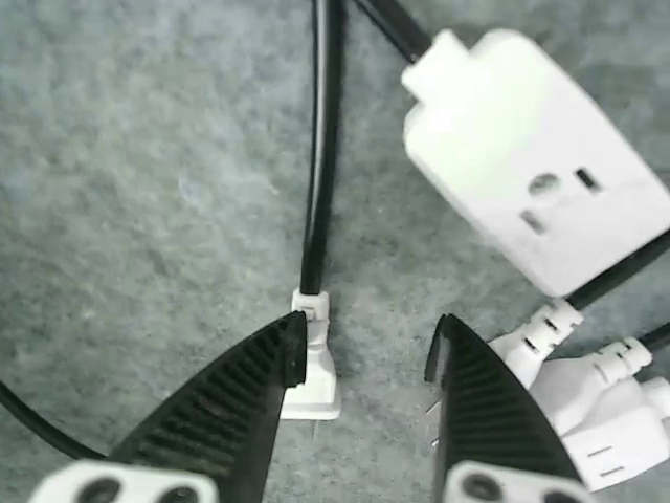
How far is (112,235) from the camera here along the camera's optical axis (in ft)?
0.379

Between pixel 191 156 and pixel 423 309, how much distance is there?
7.0 cm

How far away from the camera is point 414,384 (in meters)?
0.142

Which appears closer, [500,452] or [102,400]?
[500,452]

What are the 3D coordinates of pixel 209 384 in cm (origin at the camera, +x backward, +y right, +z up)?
(-9.7, -2.8, -2.7)

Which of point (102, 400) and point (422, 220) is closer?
point (422, 220)

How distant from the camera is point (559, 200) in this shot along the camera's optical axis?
0.085m

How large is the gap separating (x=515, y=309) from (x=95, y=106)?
112 millimetres

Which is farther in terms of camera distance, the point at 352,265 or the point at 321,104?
the point at 352,265

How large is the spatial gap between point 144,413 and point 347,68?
0.120 m

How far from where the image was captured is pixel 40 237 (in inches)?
4.56

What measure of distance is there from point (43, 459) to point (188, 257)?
103 mm

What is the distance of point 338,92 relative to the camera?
0.098 m

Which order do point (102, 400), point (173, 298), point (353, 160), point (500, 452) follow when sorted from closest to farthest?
point (500, 452) → point (353, 160) → point (173, 298) → point (102, 400)

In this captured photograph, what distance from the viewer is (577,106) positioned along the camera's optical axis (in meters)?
0.077

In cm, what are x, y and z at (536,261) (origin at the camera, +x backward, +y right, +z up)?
(-9.1, 3.7, -0.2)

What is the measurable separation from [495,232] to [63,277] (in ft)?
0.350

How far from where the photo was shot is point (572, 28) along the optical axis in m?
0.091

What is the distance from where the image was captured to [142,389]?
0.470 ft

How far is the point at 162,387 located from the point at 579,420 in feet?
0.388

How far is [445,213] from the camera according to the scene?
112 mm

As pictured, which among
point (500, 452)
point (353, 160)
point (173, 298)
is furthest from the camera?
point (173, 298)

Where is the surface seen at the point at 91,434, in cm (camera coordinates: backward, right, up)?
(-15.4, -8.2, -5.9)
